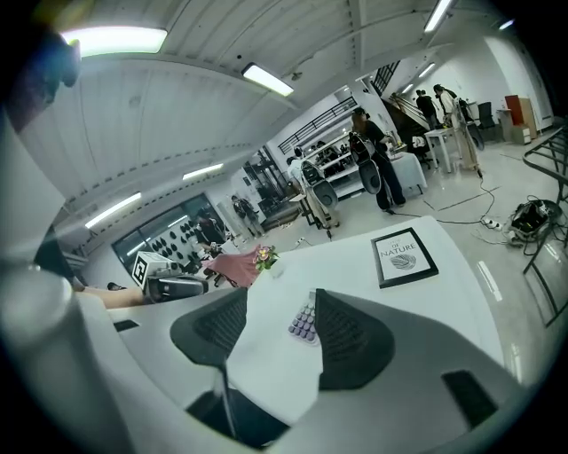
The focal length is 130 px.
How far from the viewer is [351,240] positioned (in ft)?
1.726

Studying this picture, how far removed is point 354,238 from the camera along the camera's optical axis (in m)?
0.525

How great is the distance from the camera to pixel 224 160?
3800 millimetres

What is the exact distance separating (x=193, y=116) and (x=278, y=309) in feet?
9.101

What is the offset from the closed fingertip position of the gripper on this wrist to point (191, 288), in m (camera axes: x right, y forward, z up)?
(-0.175, 0.110, -0.073)

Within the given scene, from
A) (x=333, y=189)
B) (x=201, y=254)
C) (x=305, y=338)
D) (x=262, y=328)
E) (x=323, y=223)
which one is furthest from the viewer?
(x=201, y=254)

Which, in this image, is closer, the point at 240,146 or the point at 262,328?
the point at 262,328

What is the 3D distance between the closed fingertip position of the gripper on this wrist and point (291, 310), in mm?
367

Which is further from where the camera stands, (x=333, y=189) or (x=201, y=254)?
(x=201, y=254)

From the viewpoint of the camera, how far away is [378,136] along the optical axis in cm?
143.0

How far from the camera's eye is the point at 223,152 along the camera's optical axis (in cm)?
339.0

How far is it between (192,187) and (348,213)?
4873mm

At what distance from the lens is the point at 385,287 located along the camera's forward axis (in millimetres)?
280

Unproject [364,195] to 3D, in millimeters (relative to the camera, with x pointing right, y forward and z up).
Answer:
(1911, 2884, 689)

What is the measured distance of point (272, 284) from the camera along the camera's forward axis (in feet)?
1.885

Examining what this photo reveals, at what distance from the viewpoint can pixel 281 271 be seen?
61.9 cm

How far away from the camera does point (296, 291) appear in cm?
46.0

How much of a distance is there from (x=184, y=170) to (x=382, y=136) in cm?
423.9

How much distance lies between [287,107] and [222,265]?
398.1 centimetres

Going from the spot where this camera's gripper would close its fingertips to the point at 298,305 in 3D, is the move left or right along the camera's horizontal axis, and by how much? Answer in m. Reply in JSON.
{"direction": "right", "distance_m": 0.054}

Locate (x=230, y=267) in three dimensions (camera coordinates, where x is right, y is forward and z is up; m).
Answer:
(-0.673, 1.562, -0.538)

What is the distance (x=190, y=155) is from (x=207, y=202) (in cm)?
233.8

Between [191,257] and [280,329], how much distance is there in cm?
449.5

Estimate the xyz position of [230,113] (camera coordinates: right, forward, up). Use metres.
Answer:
(-1.051, 2.059, 2.174)

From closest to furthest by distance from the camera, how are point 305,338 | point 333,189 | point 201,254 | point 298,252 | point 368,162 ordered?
point 305,338 → point 298,252 → point 368,162 → point 333,189 → point 201,254

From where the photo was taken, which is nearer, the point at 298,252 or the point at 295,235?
the point at 298,252

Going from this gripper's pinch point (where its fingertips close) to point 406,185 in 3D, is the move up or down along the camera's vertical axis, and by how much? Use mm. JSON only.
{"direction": "up", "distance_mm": 669}
